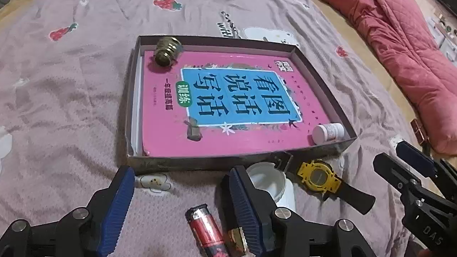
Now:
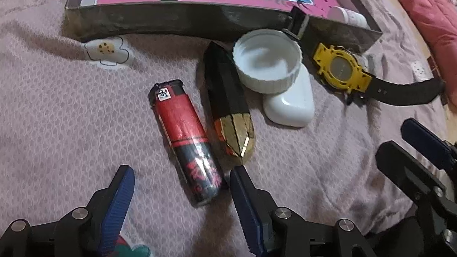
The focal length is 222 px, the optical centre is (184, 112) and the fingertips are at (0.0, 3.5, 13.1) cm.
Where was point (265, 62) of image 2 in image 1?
[262, 184]
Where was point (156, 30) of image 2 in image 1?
[188, 169]
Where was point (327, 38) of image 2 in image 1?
[310, 154]
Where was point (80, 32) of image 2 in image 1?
[134, 168]
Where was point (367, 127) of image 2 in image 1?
[339, 214]
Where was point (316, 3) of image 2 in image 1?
[305, 118]
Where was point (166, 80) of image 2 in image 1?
[197, 204]
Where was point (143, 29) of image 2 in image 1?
[180, 169]
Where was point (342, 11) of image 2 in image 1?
[323, 129]
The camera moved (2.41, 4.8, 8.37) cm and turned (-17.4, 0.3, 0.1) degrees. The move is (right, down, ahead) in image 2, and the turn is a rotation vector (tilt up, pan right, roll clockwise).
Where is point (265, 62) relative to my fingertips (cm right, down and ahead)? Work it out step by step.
Match in image 1: (262, 184)
Lens distortion: too large to triangulate
Estimated depth ~ 14.8 cm
Right of the camera ~ 5.8 cm
Down from the camera ~ -3.6 cm
From the fingertips = (right, down, depth) - fingertips = (5.8, -3.6, 14.8) - (0.0, 3.5, 13.1) = (5.8, -7.1, 1.7) cm
If I closed now, would that point be between the fingertips? no
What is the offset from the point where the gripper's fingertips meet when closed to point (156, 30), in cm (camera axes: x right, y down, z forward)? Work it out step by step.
Match in image 1: (188, 169)
Lens distortion: too large to triangulate
Estimated depth ~ 15.0 cm
Right of the camera ~ -2.0 cm
Down from the camera ~ -5.9 cm
From the fingertips = (right, down, depth) - fingertips = (-2.0, -5.9, 15.0) - (0.0, 3.5, 13.1) = (-2.0, -9.4, 1.9) cm
If I closed now, would that point be between the fingertips? no
